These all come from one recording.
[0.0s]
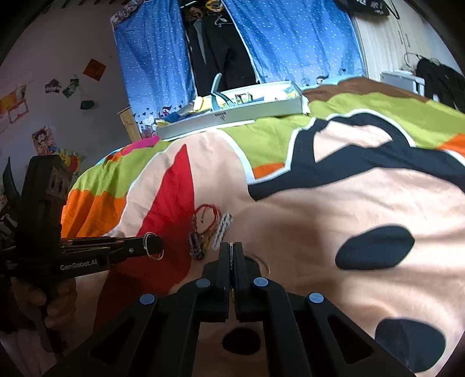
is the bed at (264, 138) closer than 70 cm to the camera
Yes
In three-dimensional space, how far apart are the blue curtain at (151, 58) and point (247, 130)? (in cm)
116.3 cm
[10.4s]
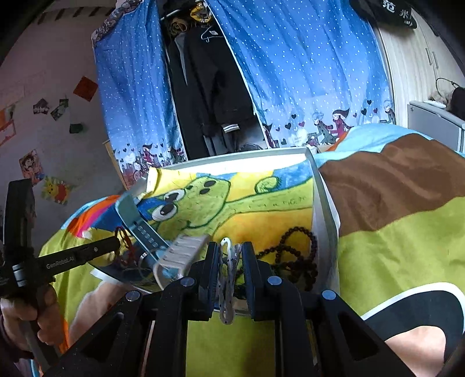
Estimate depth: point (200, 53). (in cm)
61.4 cm
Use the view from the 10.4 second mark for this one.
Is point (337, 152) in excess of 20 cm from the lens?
Yes
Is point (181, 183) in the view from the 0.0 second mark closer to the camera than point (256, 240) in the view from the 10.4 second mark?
No
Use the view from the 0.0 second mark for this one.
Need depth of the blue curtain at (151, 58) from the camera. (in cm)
84.9 cm
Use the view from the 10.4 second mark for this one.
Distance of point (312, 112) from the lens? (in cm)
63.0 cm
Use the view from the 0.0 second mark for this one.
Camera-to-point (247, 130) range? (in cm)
32.3 cm
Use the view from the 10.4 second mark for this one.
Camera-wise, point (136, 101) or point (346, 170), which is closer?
Point (346, 170)
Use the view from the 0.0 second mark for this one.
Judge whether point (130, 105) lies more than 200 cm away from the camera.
No
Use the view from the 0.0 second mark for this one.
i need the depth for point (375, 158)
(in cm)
18.6 cm
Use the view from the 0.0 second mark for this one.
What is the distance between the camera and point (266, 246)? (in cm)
19.6 cm
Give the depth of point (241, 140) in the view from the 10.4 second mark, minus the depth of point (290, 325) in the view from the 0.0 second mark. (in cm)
123.3 cm
